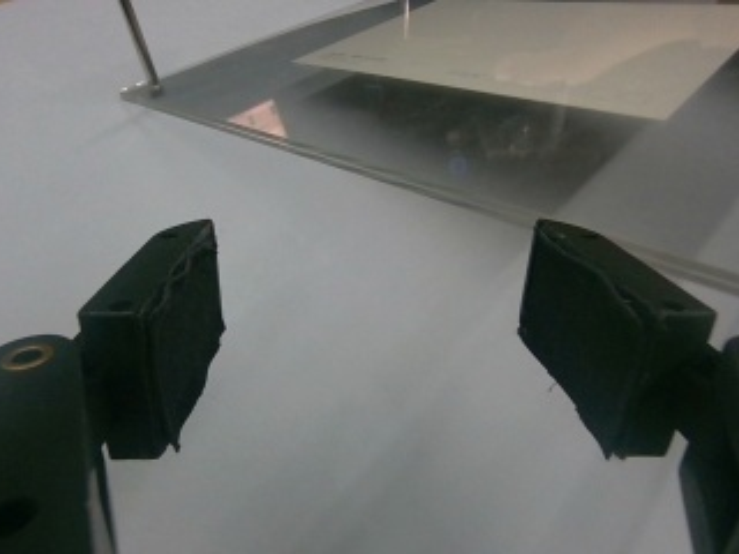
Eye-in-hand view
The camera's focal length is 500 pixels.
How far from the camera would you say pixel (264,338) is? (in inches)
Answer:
About 6.9 in.
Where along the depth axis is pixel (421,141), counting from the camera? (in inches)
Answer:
Looks like 10.3 in.
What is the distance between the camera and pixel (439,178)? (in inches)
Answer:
Depth: 9.6 in.
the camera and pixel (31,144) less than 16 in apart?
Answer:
yes
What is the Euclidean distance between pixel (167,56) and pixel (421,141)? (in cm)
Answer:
They're about 17.0 cm apart.
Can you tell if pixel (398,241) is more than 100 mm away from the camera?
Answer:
yes
